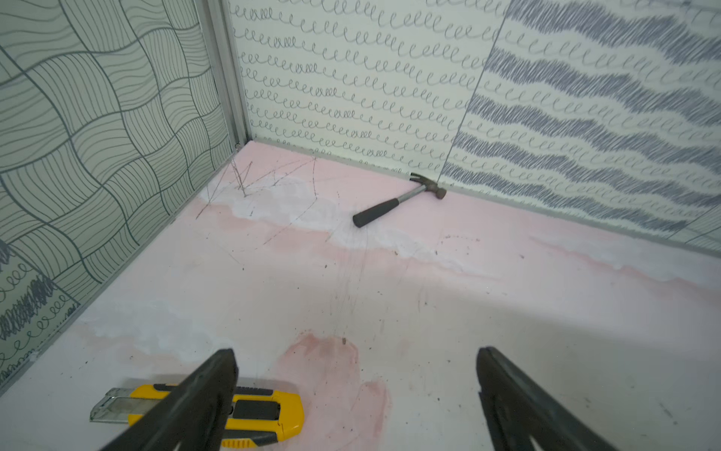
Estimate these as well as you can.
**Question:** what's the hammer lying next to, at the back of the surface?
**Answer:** The hammer is next to the back wall with the squiggly pattern.

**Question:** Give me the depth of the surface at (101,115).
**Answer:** It's about 26.0 centimeters away.

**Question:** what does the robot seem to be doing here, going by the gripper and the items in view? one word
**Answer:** grasping

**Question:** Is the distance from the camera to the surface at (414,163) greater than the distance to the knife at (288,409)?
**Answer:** Yes.

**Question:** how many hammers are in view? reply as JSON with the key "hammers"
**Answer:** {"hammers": 1}

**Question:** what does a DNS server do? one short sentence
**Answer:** It translates domain names into IP addresses.

